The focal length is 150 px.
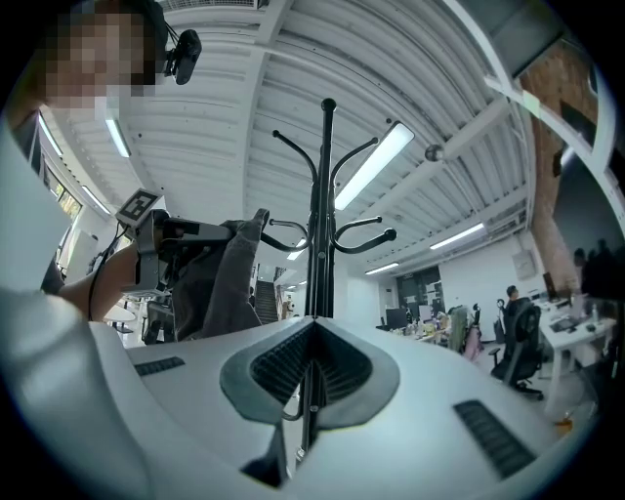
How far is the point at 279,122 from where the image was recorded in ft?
4.05

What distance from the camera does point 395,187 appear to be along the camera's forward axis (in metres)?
1.86

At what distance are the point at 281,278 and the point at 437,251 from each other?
4.30m

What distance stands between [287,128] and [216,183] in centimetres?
140.1

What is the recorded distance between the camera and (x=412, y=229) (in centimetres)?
279.4

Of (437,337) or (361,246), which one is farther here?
(437,337)

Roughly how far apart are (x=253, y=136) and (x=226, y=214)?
1728 millimetres

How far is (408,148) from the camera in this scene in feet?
4.42

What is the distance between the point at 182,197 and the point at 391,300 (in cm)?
598.7

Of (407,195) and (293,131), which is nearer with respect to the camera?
(293,131)

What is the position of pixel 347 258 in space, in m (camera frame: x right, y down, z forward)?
(1.015, 0.316, 4.366)

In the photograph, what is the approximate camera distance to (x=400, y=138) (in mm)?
941

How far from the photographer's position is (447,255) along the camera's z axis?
3.25 metres

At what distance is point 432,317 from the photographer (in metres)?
2.60

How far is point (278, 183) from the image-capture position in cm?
201.0

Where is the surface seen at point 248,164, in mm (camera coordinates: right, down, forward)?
(-867, -1114, 1723)

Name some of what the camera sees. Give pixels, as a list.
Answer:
- bag (220, 289)

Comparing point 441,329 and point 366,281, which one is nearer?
point 441,329
